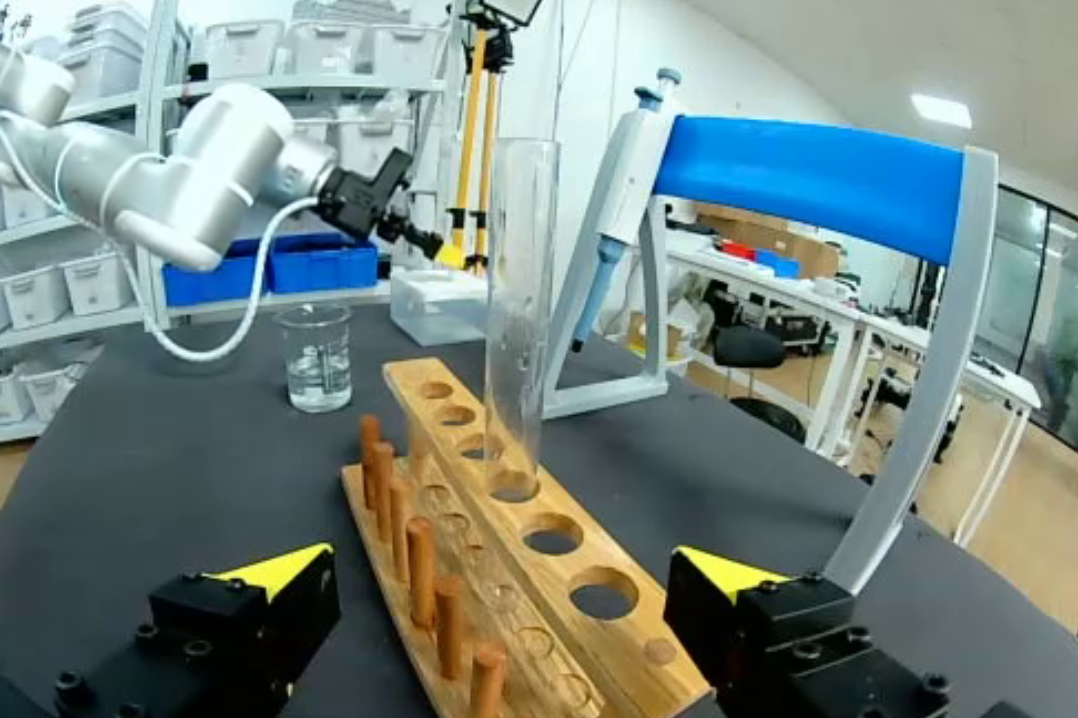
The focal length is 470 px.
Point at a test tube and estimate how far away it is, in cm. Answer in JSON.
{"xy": [529, 165], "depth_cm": 13.0}
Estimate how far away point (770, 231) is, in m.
2.698
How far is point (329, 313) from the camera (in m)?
0.393
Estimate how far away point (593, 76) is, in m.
2.358
